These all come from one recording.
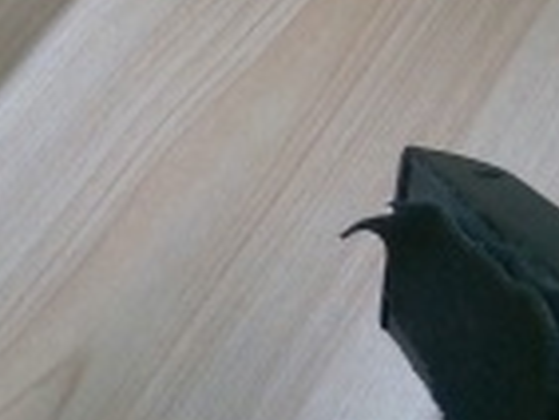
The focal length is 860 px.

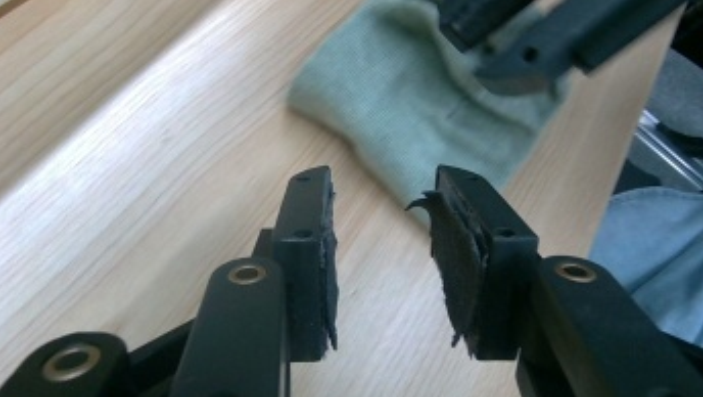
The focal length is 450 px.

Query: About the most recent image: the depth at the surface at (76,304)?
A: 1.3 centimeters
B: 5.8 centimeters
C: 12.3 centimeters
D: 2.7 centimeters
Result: C: 12.3 centimeters
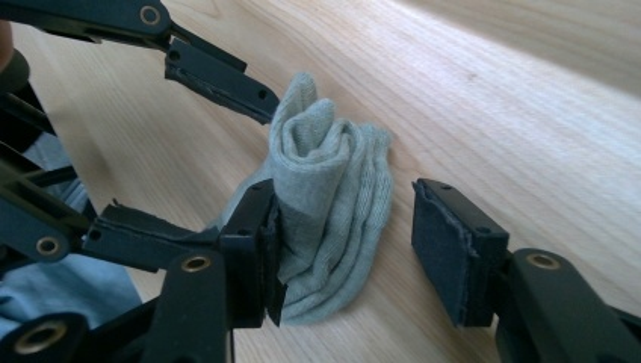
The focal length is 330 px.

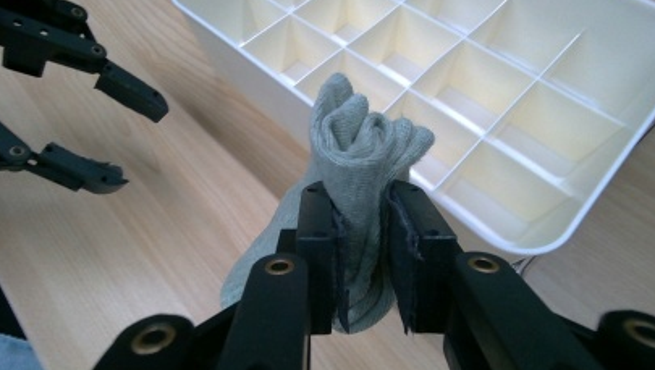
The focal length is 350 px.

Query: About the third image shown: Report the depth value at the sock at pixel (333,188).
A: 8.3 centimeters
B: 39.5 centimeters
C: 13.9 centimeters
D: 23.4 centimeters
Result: A: 8.3 centimeters
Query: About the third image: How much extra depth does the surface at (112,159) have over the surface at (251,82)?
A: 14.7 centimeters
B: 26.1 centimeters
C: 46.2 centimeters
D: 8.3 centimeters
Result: D: 8.3 centimeters
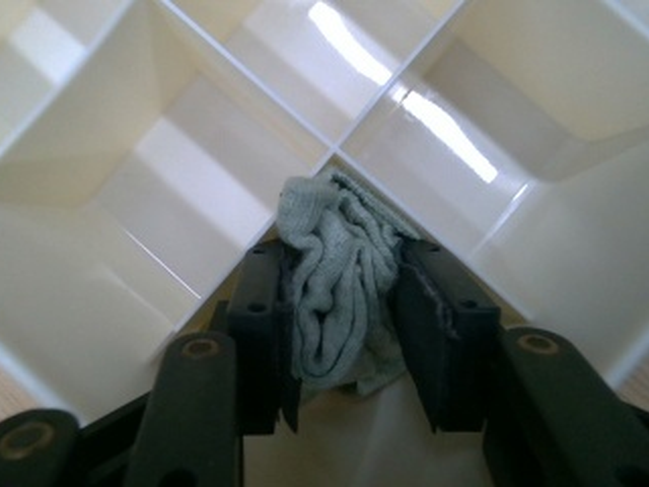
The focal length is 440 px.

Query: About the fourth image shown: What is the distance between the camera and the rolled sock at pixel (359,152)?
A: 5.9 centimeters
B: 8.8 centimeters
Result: B: 8.8 centimeters
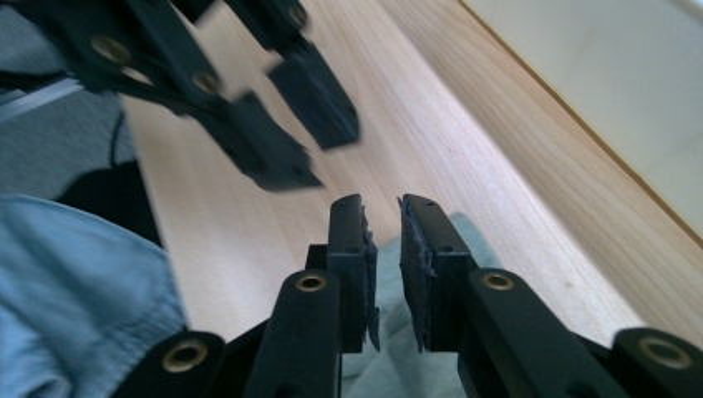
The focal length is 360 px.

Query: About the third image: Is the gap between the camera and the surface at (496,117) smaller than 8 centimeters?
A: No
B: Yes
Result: A: No
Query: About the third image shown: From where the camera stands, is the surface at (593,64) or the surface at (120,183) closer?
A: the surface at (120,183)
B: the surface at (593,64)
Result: B: the surface at (593,64)
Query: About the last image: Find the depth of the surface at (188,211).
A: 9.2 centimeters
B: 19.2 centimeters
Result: B: 19.2 centimeters
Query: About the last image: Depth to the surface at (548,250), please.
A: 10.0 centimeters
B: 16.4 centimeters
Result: B: 16.4 centimeters
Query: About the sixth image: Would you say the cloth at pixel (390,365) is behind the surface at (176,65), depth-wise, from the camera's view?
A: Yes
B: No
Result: A: Yes
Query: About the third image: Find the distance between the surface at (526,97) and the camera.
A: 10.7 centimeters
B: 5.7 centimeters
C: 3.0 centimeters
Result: A: 10.7 centimeters
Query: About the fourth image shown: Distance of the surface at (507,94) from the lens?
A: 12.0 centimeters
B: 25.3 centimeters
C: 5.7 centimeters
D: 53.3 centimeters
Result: B: 25.3 centimeters
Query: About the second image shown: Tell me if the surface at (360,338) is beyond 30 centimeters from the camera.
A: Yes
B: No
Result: B: No
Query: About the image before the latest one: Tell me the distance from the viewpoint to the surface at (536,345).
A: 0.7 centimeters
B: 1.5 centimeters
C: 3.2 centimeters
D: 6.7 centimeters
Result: D: 6.7 centimeters
